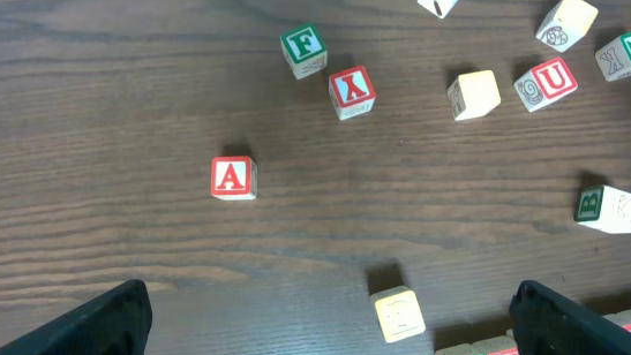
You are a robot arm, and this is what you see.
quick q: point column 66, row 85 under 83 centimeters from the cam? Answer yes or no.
Yes

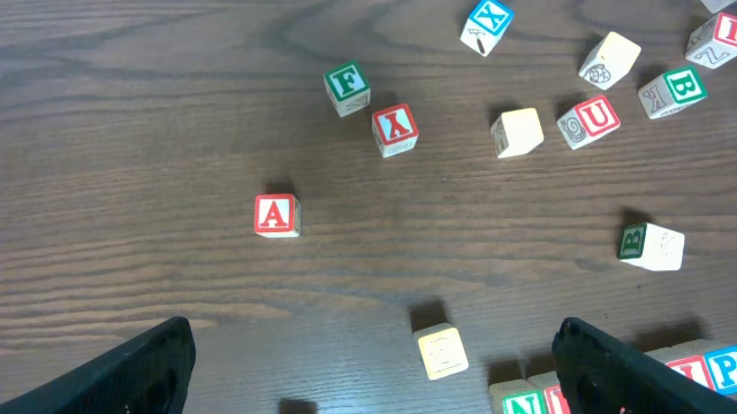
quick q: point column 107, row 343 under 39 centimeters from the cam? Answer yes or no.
Yes

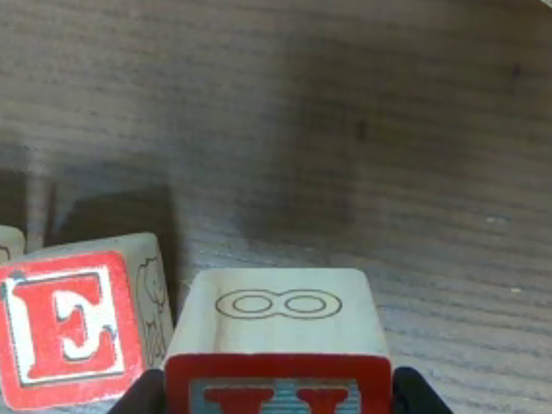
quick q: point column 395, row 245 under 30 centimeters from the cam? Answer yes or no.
Yes

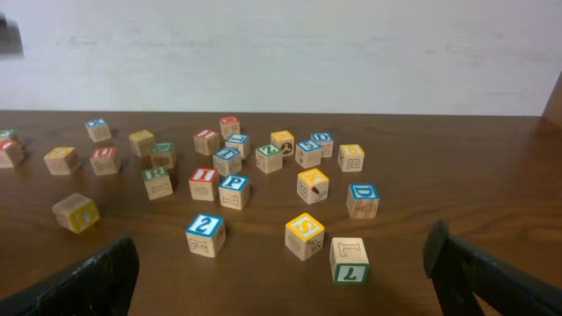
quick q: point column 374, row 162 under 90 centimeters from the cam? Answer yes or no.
Yes

